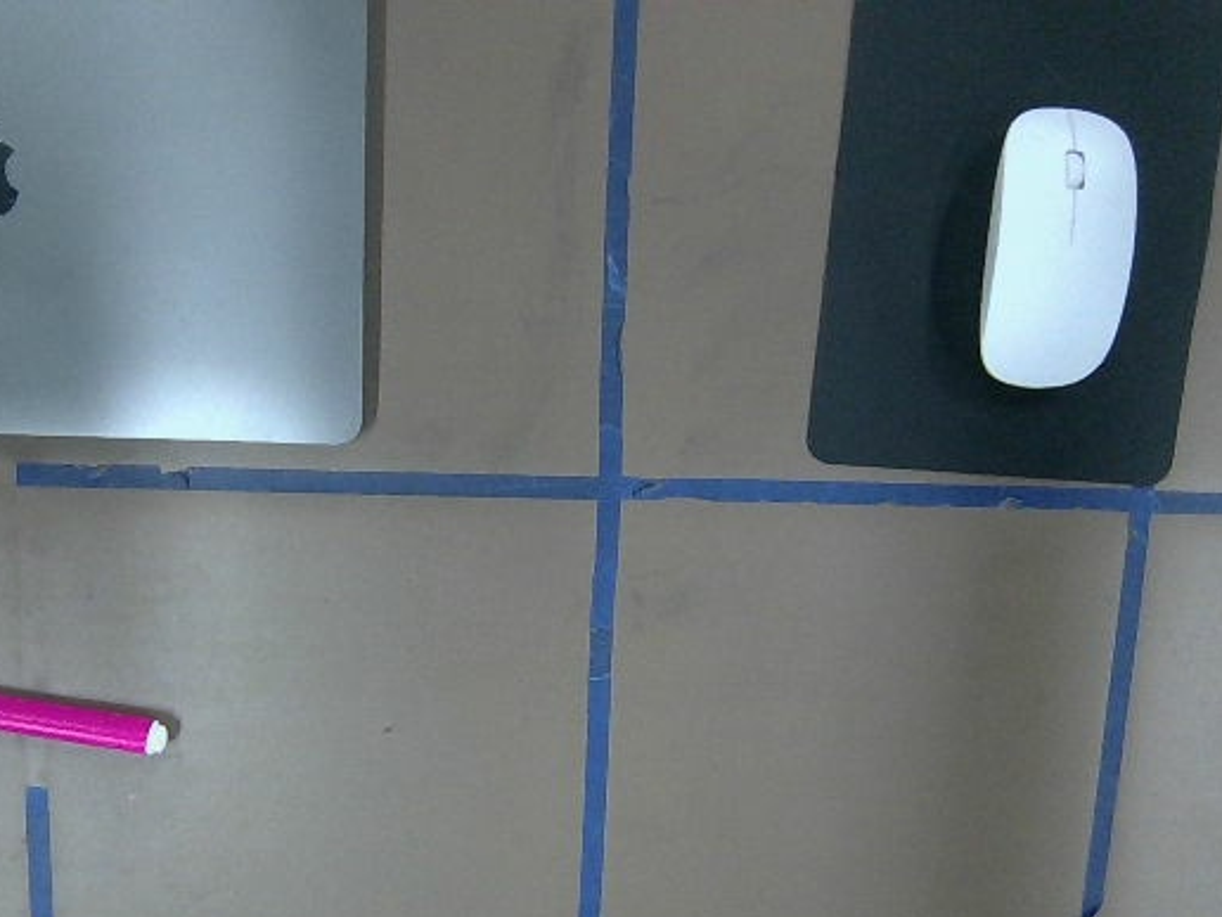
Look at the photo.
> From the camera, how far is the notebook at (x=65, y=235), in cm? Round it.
44 cm
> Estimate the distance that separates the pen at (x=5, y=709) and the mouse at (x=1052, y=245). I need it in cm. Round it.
48 cm
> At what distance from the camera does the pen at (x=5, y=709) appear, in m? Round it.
0.47 m
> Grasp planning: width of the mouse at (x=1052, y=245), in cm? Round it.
6 cm
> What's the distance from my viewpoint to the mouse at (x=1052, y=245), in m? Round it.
0.45 m
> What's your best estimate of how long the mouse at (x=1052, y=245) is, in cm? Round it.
11 cm
